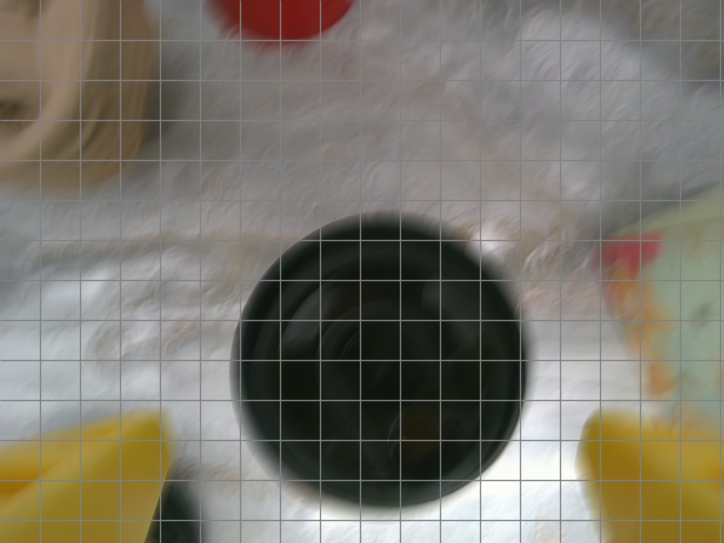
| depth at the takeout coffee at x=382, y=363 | 125 millimeters |
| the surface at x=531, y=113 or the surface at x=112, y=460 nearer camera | the surface at x=112, y=460 |
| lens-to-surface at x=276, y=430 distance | 124 millimeters |
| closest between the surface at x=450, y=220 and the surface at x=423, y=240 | the surface at x=423, y=240 |
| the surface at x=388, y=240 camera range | 128 millimeters |
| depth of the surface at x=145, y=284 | 245 millimeters |
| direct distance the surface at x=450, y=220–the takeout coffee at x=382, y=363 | 136 millimeters |
